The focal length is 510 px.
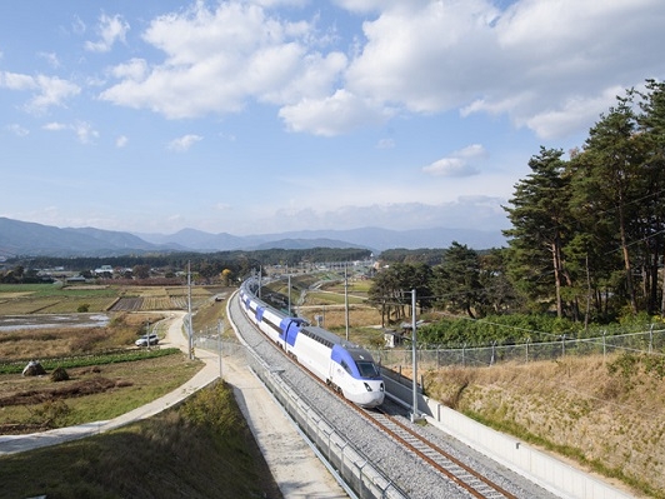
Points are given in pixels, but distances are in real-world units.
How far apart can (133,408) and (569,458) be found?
21.8 m

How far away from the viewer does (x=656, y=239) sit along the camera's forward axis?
36413 millimetres

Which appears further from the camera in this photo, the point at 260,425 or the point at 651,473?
the point at 260,425

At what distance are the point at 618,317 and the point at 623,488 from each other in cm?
2222

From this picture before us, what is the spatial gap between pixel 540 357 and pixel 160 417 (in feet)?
65.6

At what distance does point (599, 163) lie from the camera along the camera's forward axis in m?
32.3

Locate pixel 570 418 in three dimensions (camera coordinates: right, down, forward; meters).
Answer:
(9.95, 7.06, 21.40)

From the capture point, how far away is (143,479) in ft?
54.0

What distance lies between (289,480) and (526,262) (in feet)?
87.8

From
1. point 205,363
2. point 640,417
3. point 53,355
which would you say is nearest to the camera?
point 640,417

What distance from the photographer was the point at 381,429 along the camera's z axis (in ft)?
79.4

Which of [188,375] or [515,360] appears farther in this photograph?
[188,375]

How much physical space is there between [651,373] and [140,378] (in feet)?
114

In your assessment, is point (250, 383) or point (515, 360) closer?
point (515, 360)

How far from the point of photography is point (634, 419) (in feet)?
64.1

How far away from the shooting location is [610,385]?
21946 millimetres

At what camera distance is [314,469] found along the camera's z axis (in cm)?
2239

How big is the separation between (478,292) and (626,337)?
3238cm

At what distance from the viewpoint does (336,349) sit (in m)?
29.3

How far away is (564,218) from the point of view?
124 feet

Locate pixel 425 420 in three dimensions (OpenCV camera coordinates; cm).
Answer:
(487, 898, 2670)

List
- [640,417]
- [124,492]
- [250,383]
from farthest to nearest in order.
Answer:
[250,383] → [640,417] → [124,492]

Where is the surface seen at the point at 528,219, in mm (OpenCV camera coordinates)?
(14642, -2238, 38288)
